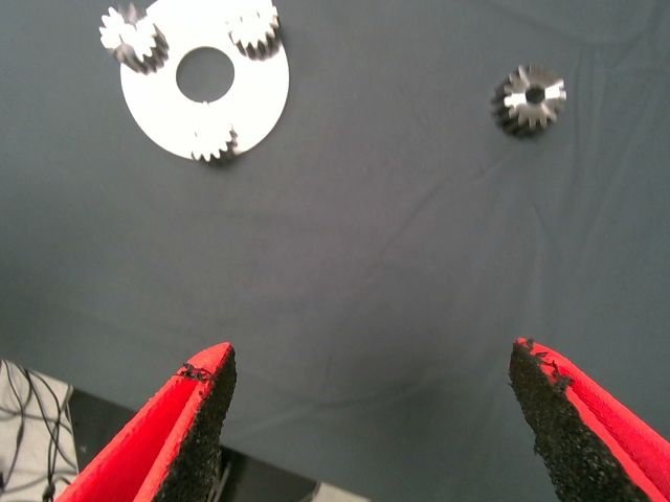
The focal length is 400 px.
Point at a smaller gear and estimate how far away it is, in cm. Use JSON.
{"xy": [529, 99], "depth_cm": 33.6}
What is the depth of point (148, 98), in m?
0.330
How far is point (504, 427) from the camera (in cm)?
36.3
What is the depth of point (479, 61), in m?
0.352
